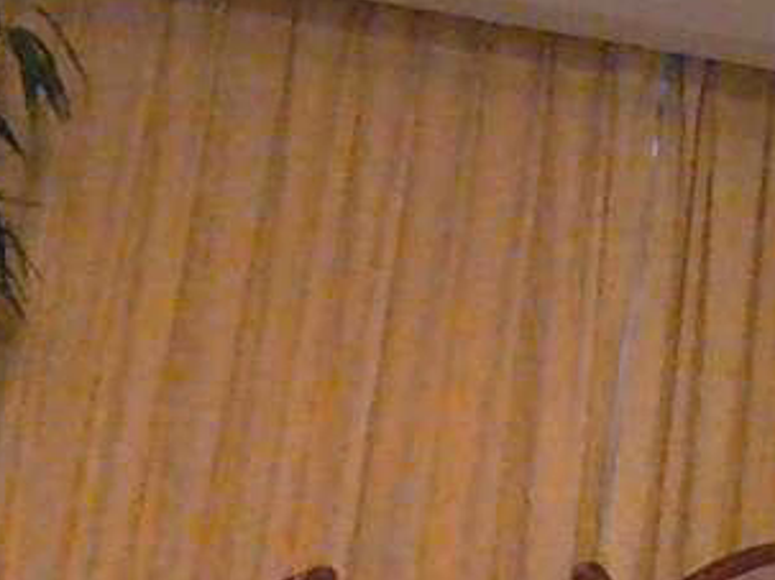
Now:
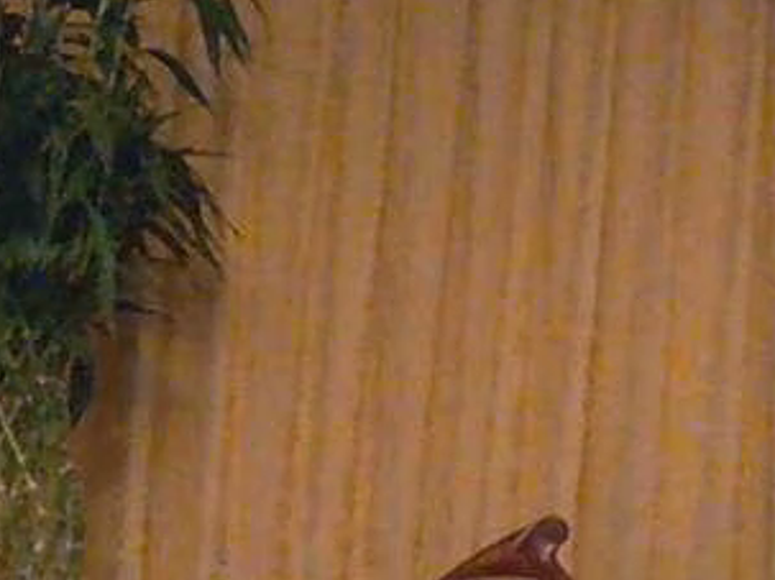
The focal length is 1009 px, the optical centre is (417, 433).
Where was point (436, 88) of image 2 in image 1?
[245, 160]
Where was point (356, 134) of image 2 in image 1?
[165, 193]
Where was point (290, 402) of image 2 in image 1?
[79, 443]
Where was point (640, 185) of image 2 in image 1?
[425, 269]
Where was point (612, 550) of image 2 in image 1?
out of view
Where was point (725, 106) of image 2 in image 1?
[503, 207]
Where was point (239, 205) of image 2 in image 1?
[43, 251]
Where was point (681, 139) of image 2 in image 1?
[463, 232]
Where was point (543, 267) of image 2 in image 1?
[332, 334]
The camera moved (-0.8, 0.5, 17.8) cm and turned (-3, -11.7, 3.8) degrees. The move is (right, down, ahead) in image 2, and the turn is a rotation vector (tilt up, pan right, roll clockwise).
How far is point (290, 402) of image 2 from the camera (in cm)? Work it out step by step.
In image 1: (79, 443)
Lens distortion: small
Without the rotation = (79, 443) rotated by (3, 11.7, -3.8) degrees = (296, 405)
Parallax in x = 296 - 290 = 6 px, too small to triangulate
Depth ≈ 248.8 cm
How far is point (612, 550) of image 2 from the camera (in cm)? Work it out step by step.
In image 1: out of view, so can't triangulate
Depth ≈ 239.7 cm
